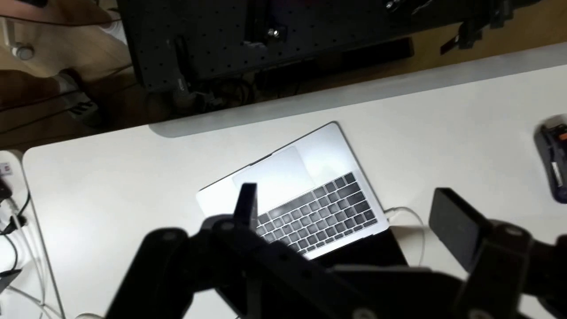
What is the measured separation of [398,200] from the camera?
1.884 ft

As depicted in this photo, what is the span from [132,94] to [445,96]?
1.486 meters

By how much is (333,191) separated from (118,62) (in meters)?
1.466

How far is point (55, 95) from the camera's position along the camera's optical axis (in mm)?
1539

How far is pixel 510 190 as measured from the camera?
0.543 metres

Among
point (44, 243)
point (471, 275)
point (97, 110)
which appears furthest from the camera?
point (97, 110)

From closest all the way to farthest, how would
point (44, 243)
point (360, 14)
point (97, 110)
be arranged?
1. point (360, 14)
2. point (44, 243)
3. point (97, 110)

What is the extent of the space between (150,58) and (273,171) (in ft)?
1.025

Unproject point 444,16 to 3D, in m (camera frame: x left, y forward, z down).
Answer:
(-0.249, 0.510, -0.227)

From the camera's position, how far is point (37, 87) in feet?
4.928

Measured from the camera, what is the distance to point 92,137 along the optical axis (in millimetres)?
659

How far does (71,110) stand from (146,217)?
1220 mm

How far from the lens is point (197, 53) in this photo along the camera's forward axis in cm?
58.7

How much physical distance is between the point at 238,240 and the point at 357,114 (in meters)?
0.493

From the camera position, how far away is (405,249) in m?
0.583

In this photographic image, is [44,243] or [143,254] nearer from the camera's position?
[143,254]

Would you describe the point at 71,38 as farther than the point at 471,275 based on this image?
Yes

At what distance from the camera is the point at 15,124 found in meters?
1.626

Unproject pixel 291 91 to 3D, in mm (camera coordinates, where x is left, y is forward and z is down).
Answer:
(-27, 1402, -301)

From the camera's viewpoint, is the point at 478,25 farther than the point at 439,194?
Yes

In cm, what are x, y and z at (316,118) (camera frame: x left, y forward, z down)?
(-5.7, 57.9, -7.7)

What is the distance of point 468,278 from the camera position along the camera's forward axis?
84 millimetres

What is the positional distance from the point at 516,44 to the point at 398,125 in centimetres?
104.8
